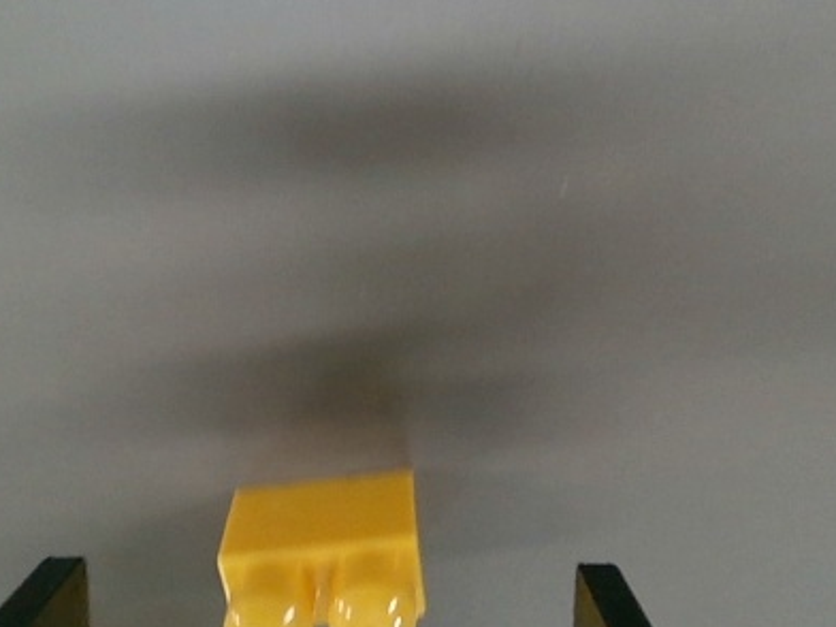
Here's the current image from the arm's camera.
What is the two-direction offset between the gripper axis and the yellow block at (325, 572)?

Left by 0.9 centimetres / down by 4.2 centimetres

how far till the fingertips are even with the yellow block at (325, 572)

About 9.2 centimetres

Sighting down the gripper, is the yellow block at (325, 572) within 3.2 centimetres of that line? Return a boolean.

False

